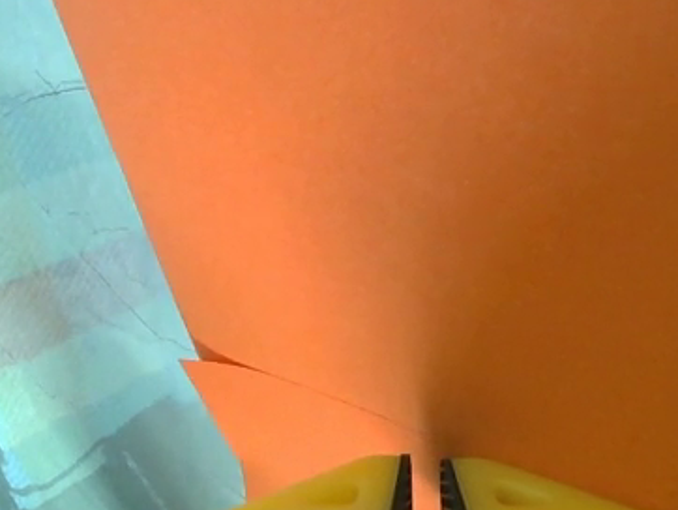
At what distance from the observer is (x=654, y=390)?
0.066 m

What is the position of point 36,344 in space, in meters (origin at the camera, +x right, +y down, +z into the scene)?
(-0.090, 0.026, 0.232)

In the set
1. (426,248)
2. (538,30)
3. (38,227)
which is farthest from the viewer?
(38,227)

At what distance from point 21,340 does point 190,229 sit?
153 millimetres

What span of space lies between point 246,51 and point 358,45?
0.018 m

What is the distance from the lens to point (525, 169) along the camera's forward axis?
0.218 feet

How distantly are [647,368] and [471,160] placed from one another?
25 mm

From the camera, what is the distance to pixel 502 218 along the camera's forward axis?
0.232ft

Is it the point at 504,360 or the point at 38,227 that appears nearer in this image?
the point at 504,360

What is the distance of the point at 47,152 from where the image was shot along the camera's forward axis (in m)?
0.159

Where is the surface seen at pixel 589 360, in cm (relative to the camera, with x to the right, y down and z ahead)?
(2.4, 1.0, 7.0)

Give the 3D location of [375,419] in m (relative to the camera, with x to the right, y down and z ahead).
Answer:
(0.005, 0.022, 0.102)

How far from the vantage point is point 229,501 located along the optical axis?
0.161 meters

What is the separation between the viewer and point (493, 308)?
77 millimetres

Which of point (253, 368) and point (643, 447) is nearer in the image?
point (643, 447)

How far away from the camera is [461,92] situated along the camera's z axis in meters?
0.068

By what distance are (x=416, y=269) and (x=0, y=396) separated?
0.277 metres

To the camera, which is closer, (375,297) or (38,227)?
(375,297)

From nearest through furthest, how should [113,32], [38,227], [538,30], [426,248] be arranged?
[538,30], [426,248], [113,32], [38,227]

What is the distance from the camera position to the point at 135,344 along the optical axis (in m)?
0.165

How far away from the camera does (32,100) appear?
15.4cm

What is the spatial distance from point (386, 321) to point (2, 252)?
0.162 m

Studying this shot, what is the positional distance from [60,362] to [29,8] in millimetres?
114
